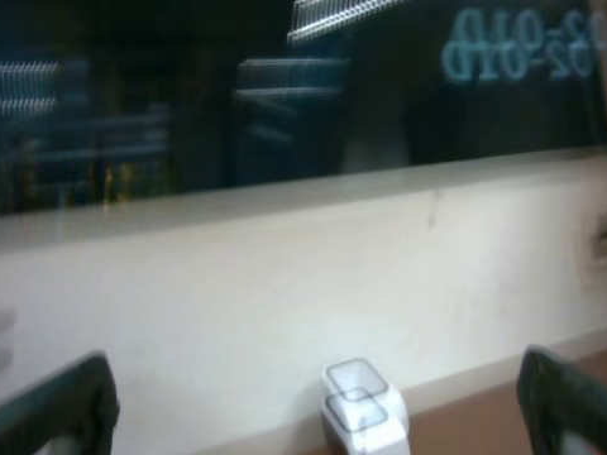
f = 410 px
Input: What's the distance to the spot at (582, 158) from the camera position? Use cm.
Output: Around 76.4 centimeters
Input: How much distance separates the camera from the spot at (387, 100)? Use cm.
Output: Around 65.5 centimeters
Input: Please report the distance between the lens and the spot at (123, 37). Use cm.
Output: Around 55.1 centimeters
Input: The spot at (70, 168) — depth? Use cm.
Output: Around 55.2 centimeters
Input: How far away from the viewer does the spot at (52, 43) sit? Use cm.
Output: Around 53.3 centimeters
